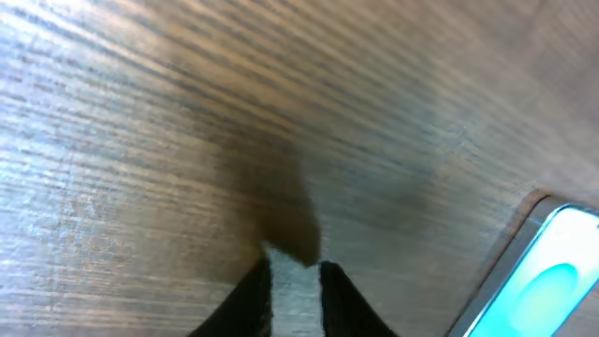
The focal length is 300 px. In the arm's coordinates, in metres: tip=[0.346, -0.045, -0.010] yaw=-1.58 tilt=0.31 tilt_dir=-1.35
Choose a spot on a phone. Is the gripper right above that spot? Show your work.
Phone: pixel (539, 282)
Spot straight below the gripper: (292, 266)
Offset right in the picture ≈ 0.117 m
Offset up in the picture ≈ -0.032 m
Picture right, in the arm's axes = (cos(yaw), sin(yaw)) = (cos(-1.58), sin(-1.58)) = (-0.009, -1.000)
Picture up, in the arm's axes = (-sin(yaw), cos(yaw)) = (1.000, -0.009)
Move = offset right × picture right + offset up × picture up = 0.117 × (-0.009, -1.000) + (-0.032) × (1.000, -0.009) = (-0.033, -0.117) m
New position = tip + move = (0.346, -0.045) + (-0.033, -0.117) = (0.313, -0.162) m
Length of the move = √((-0.033)² + (-0.117)²) = 0.122 m
Lined up (within 0.02 m)? 0.122 ≥ 0.02, so no
